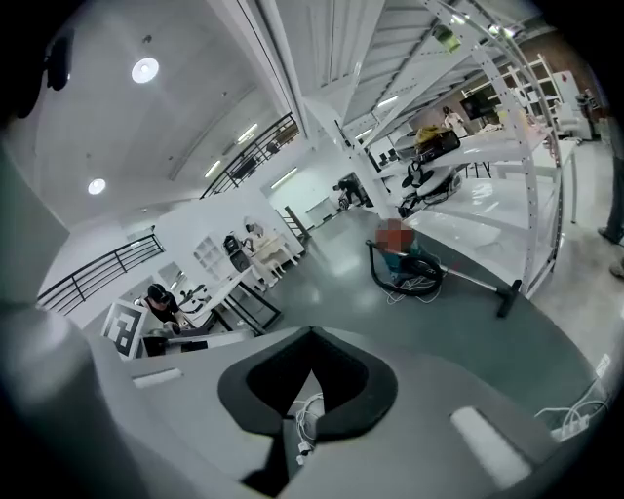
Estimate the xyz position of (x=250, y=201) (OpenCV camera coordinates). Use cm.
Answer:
(-141.2, -118.0, 317.5)

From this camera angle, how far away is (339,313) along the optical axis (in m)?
1.294

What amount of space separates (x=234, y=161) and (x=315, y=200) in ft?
10.403

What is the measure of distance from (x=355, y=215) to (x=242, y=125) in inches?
186.26

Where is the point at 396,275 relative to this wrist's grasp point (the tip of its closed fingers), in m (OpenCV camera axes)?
(0.688, 0.132, 0.978)

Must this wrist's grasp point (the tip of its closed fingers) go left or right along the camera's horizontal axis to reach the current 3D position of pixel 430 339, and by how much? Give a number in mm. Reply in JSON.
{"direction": "right", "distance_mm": 673}

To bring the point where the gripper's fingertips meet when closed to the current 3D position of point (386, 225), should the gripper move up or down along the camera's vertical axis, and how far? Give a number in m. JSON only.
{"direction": "up", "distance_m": 0.268}

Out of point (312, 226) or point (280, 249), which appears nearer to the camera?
point (280, 249)

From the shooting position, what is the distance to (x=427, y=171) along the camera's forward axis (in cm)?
104.3

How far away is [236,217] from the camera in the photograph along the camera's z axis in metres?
3.251

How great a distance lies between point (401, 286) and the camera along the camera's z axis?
107.8 cm

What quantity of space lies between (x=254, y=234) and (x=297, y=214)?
237.9 cm

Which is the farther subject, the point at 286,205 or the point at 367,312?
the point at 286,205

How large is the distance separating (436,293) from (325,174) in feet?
17.454

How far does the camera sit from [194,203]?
3.033m

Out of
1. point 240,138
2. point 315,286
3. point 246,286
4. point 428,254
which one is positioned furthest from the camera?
point 240,138

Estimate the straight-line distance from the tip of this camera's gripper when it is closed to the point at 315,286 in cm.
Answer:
195.8

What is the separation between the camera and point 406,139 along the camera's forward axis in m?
1.140

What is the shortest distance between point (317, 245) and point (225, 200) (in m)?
2.463

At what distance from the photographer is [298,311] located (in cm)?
173.6

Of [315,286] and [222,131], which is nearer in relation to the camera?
[315,286]

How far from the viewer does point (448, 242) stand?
3.571 feet

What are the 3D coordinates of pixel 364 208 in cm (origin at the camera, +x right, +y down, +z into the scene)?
(144.8, -121.4, 384.0)

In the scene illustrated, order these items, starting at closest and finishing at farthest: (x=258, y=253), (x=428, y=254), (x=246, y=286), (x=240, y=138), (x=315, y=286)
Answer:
(x=428, y=254) < (x=246, y=286) < (x=315, y=286) < (x=258, y=253) < (x=240, y=138)

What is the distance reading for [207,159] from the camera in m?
4.203

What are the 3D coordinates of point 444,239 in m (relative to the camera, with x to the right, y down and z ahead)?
(1.288, -0.127, 1.151)

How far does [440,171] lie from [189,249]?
5.141m
